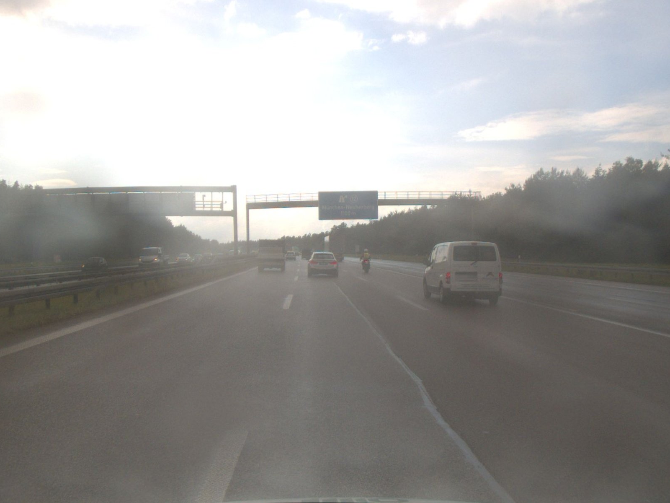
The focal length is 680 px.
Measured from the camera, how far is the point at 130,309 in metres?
17.4

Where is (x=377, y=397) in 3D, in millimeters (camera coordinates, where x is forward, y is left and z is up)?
(7146, -446, -1468)

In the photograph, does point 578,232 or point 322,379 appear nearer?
point 322,379

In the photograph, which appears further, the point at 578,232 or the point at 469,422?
the point at 578,232

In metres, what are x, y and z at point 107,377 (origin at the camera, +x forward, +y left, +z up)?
(8.07, 2.73, -1.44)

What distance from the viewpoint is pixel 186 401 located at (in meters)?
6.74

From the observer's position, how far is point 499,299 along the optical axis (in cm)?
1879

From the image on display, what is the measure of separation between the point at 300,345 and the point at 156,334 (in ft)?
9.68

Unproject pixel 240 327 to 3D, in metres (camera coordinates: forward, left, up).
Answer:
(13.18, 1.85, -1.40)

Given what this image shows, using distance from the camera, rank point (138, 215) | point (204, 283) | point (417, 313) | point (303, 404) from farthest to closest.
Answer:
point (138, 215)
point (204, 283)
point (417, 313)
point (303, 404)

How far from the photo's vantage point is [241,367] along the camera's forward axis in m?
8.87

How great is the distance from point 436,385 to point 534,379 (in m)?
1.29

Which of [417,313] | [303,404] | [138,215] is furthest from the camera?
[138,215]

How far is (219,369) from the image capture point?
8.66m

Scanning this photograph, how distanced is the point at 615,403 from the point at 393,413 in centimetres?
234

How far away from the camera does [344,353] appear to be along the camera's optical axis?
33.7 feet

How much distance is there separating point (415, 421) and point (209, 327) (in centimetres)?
790

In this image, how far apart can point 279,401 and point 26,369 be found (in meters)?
3.83

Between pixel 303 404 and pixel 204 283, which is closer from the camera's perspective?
pixel 303 404

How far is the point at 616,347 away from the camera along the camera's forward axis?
1096 cm

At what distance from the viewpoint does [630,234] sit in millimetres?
68831

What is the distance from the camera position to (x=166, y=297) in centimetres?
2174

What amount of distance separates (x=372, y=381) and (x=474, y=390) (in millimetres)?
1178
